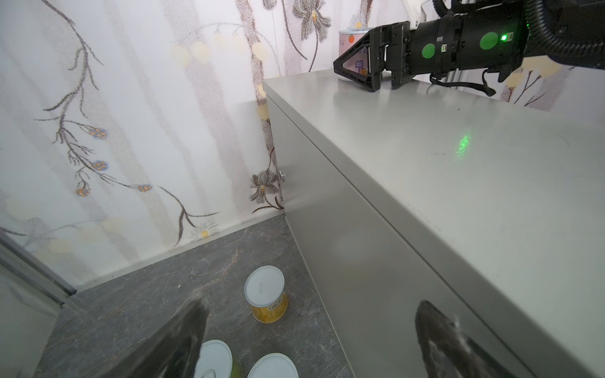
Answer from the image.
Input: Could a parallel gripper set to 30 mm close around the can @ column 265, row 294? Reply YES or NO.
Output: NO
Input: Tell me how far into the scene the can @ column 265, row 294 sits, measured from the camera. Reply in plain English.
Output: It's about 382 mm away.
